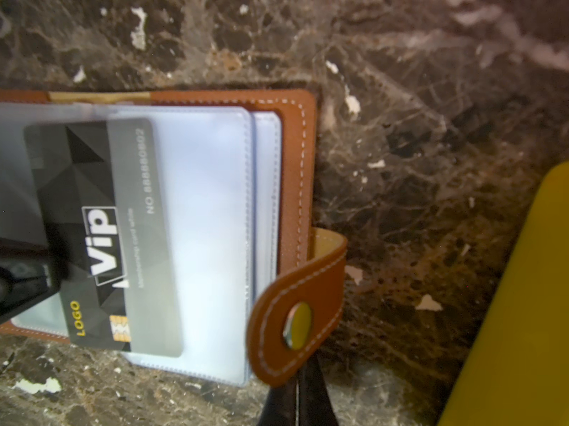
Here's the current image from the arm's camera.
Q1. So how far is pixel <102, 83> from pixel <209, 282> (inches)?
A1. I'd say 3.3 inches.

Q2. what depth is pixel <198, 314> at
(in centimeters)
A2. Pixel <198, 314> sits about 9.2 centimeters away.

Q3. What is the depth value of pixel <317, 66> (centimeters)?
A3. Pixel <317, 66> sits about 7.9 centimeters away.

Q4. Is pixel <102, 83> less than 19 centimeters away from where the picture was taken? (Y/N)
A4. Y.

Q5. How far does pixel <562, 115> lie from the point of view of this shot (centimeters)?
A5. That's 6.6 centimeters.

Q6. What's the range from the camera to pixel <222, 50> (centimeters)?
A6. Around 8.5 centimeters.

